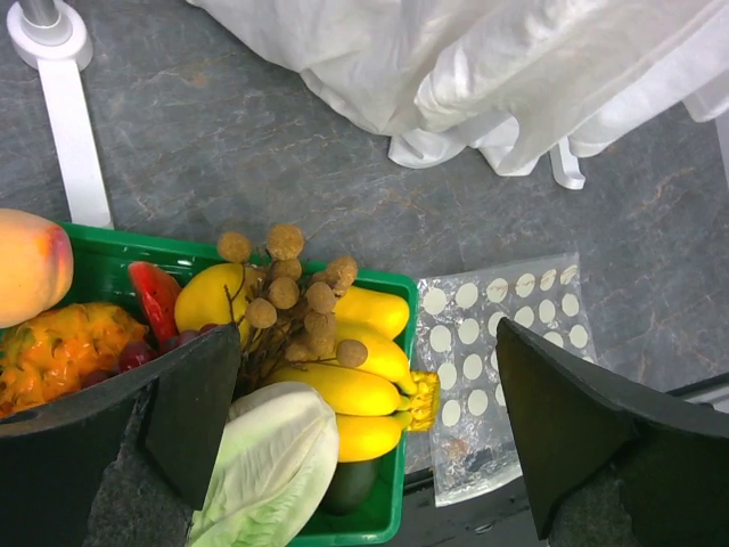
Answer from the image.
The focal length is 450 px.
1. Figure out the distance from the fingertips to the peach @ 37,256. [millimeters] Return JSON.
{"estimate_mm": 249}
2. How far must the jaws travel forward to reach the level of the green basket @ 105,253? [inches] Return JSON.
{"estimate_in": 7.0}
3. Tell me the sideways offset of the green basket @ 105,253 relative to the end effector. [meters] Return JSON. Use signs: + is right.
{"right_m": -0.227}
